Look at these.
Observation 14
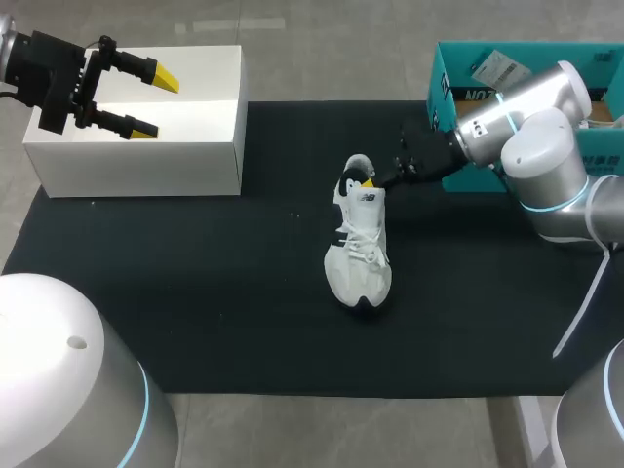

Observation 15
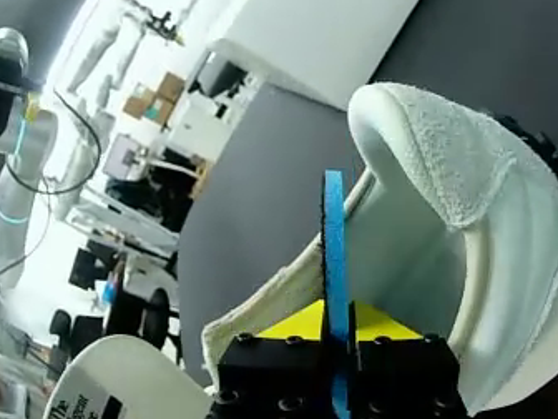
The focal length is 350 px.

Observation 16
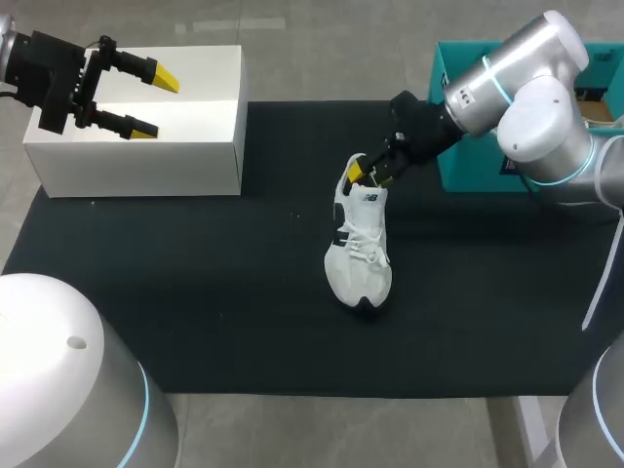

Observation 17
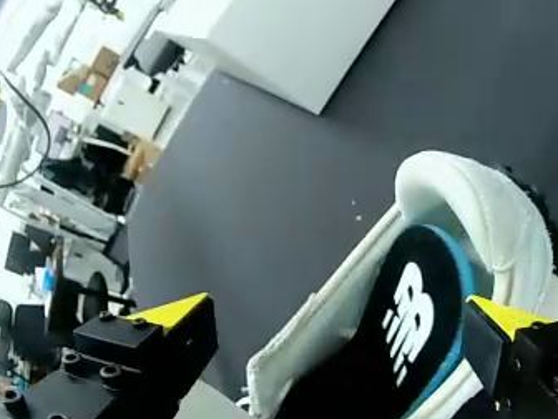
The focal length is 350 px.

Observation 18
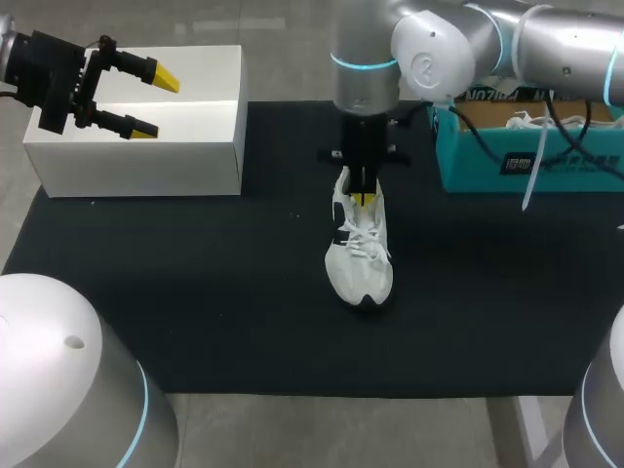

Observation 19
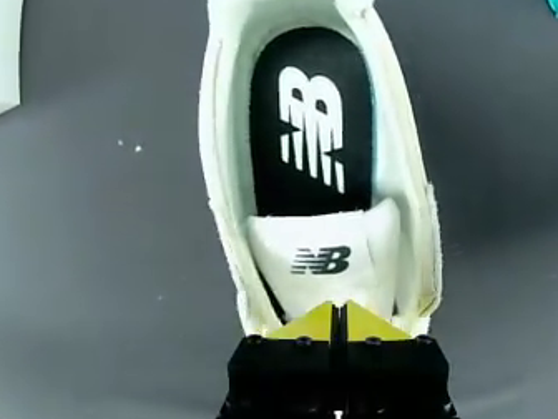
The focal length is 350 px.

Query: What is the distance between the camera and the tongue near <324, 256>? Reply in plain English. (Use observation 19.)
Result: The range from the camera to the tongue near <324, 256> is 12.4 centimeters.
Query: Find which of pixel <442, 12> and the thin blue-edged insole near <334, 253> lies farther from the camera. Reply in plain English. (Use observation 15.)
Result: Of pixel <442, 12> and the thin blue-edged insole near <334, 253>, the one with the larger depth is pixel <442, 12>.
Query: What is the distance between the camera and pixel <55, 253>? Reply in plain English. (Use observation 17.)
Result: The distance from the camera to pixel <55, 253> is 181.2 centimeters.
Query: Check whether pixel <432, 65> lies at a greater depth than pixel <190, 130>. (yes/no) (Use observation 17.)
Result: no
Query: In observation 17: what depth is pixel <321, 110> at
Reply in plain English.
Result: The z-distance from the camera to pixel <321, 110> is 34.2 centimeters.
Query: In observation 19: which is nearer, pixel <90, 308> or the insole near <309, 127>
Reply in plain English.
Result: In the comparison between pixel <90, 308> and the insole near <309, 127>, the closer to the camera is the insole near <309, 127>.
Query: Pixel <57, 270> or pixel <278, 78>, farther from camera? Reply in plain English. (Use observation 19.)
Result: Of pixel <57, 270> and pixel <278, 78>, the more distant from the viewpoint is pixel <57, 270>.
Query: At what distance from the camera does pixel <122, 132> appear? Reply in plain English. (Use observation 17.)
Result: Seen from the camera, pixel <122, 132> lies at a depth of 398.1 centimeters.
